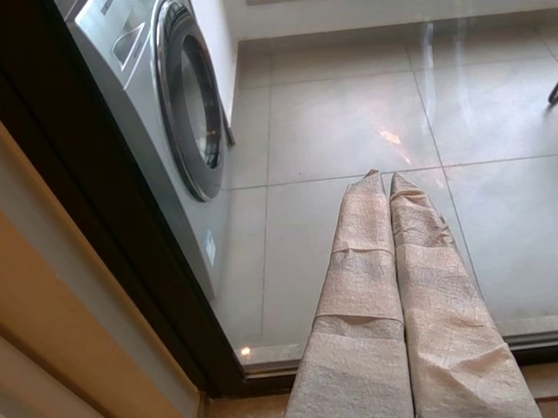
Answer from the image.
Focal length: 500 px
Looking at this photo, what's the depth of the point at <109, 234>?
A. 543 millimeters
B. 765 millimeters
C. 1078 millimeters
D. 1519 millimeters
B.

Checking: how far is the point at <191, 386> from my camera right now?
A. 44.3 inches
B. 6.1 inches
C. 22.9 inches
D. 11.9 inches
A.

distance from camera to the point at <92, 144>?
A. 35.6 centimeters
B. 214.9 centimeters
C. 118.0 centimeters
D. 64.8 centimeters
D.

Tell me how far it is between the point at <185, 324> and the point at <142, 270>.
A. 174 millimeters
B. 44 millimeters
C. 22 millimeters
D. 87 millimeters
A.

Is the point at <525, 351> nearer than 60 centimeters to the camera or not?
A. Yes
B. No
B.

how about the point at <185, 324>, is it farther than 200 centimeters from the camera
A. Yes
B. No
B.

